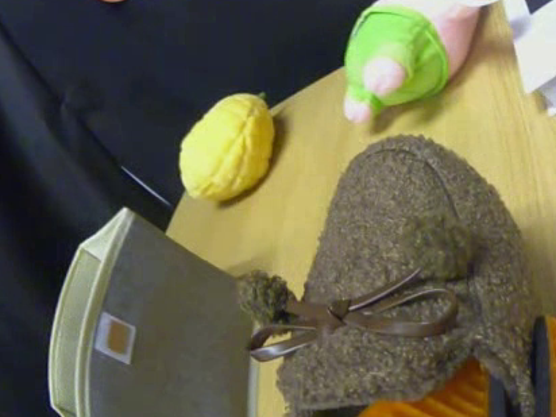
Q: What is the distance between the camera and the point at [271, 223], in centimetres?
A: 55.8 cm, roughly.
Q: Tell me the distance from the viewpoint to the yellow knobbly ball. Give it in centimetres.
A: 61.5 cm or so.
